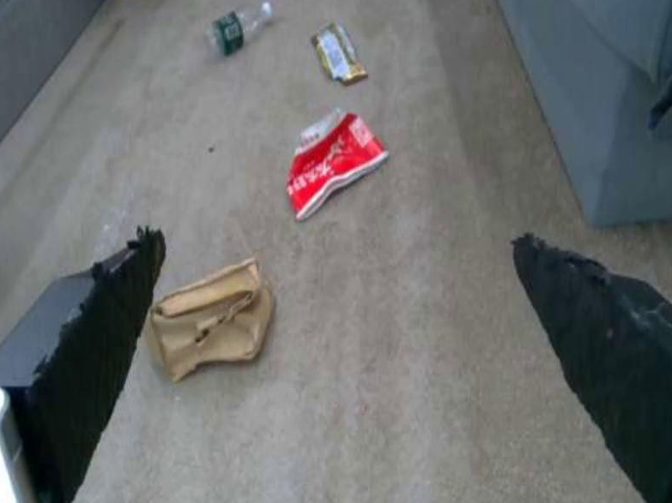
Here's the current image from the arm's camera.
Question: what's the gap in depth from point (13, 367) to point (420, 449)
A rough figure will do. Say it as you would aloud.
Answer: Three hundred fifty-six millimetres.

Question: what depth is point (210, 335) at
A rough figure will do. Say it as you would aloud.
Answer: Five hundred thirteen millimetres.

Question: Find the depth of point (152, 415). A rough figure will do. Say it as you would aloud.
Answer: Five hundred four millimetres.

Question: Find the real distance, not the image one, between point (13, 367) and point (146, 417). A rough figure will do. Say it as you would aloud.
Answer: Four hundred ninety-two millimetres.

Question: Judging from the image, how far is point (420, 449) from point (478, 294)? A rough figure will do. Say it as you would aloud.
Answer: One hundred sixty-one millimetres.

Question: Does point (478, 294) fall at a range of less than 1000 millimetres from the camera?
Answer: Yes.

